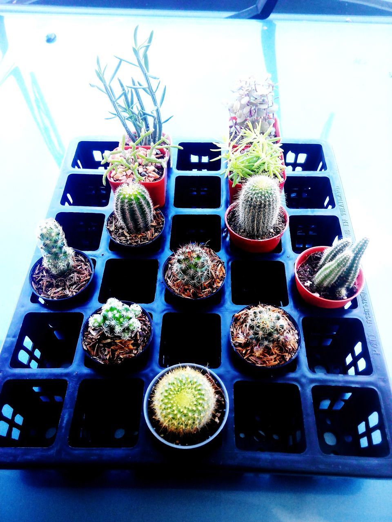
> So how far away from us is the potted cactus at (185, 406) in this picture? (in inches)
11.7 inches
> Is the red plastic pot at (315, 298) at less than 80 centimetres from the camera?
yes
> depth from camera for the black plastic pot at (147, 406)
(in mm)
327 millimetres
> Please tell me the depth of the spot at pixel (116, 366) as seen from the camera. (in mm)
350 millimetres
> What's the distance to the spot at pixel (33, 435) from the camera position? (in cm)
37.6 centimetres
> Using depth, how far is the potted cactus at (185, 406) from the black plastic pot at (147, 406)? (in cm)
4.2 centimetres
